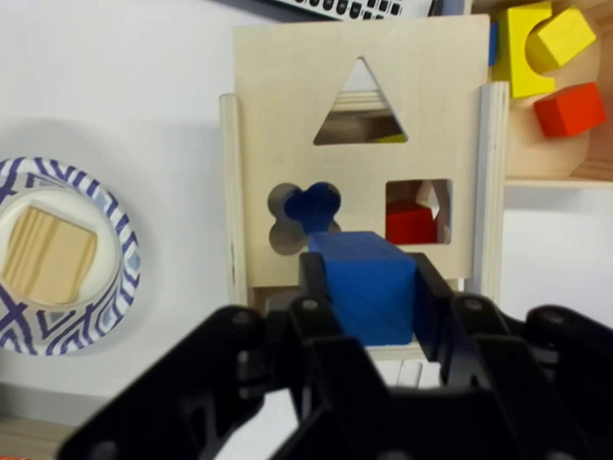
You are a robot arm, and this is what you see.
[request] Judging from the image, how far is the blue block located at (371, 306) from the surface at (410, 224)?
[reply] 5.1 inches
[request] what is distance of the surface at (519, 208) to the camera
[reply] 15.1 inches
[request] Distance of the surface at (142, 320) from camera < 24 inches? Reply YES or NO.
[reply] YES
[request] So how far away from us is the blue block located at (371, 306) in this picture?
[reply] 6.1 inches
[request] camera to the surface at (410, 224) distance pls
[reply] 10.8 inches
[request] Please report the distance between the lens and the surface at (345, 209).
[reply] 9.6 inches
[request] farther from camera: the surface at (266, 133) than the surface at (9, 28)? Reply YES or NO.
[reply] NO
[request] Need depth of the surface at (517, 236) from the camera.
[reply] 15.2 inches
